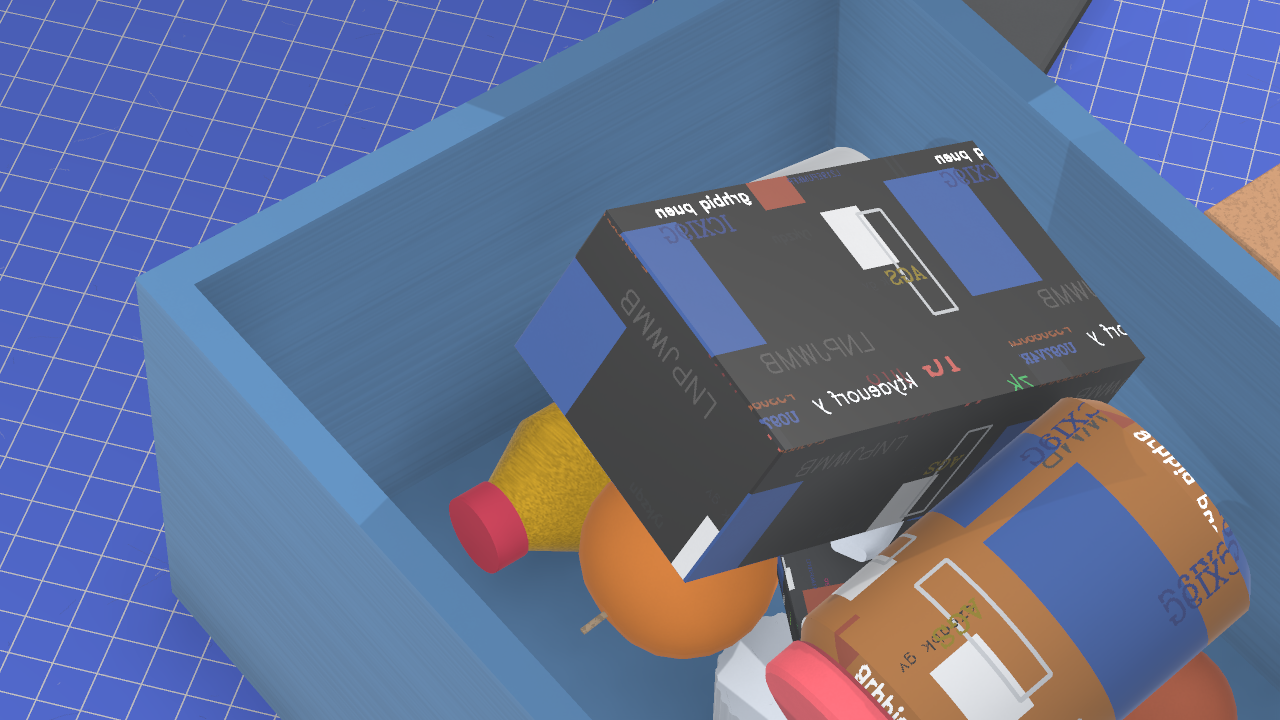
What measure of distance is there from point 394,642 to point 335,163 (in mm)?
352

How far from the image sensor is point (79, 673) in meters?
1.477

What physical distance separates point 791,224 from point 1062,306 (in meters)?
0.101

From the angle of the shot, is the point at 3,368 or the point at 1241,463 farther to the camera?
the point at 3,368

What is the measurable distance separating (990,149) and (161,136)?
0.360m

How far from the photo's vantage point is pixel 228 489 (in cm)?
139.2

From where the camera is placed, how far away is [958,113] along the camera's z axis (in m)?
1.467

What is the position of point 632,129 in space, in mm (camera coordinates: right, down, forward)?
(-3, -81, 1470)

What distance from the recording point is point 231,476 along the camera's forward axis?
1.383 metres

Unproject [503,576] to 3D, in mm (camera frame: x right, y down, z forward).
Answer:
(-49, 78, 1501)

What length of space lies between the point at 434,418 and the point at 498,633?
24.1 centimetres

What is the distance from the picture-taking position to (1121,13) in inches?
66.77

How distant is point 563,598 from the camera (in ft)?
4.906

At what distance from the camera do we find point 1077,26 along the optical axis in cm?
169.1

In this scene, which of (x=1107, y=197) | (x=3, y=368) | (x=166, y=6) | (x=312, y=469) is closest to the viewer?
(x=312, y=469)

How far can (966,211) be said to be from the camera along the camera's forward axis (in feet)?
4.461

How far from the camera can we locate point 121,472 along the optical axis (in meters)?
1.535

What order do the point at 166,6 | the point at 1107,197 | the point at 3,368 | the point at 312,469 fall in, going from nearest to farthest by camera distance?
1. the point at 312,469
2. the point at 1107,197
3. the point at 3,368
4. the point at 166,6

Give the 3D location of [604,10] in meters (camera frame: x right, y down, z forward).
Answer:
(-0.014, -0.141, 1.693)

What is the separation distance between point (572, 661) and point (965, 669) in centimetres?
25.1

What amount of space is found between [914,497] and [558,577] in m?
0.210

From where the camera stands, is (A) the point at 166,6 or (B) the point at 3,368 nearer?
(B) the point at 3,368

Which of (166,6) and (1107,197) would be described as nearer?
(1107,197)
